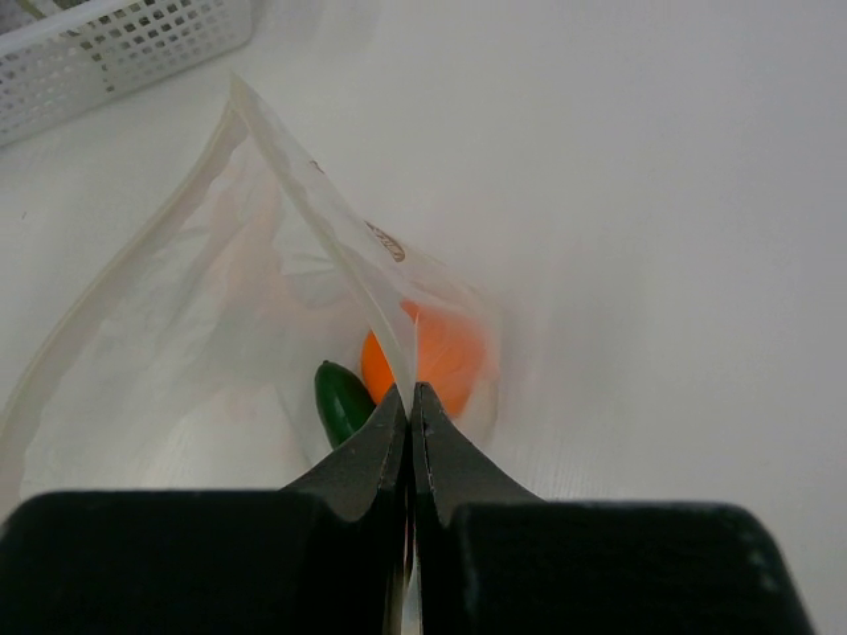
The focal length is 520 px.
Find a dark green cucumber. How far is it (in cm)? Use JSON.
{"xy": [346, 404], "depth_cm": 31.6}
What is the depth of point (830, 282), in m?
0.37
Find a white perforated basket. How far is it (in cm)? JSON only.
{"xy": [66, 62], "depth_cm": 35.8}
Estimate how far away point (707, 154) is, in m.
0.40
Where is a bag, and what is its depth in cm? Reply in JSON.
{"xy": [172, 380], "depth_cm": 36.8}
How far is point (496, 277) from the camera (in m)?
0.38
